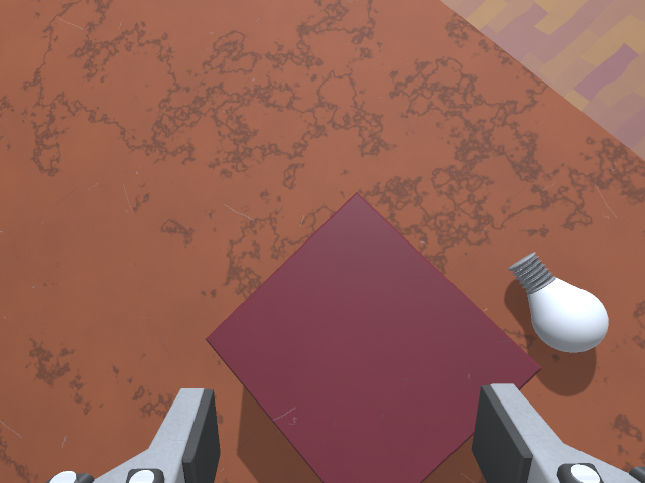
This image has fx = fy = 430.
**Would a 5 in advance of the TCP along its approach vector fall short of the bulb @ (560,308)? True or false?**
false

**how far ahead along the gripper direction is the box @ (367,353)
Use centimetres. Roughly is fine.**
4 cm.

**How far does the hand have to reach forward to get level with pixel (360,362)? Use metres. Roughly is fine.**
0.04 m in the pointing direction.

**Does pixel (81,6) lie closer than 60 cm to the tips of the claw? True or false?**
true

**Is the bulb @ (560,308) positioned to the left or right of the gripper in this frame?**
For the bulb @ (560,308), it's right.

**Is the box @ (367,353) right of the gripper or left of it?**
right

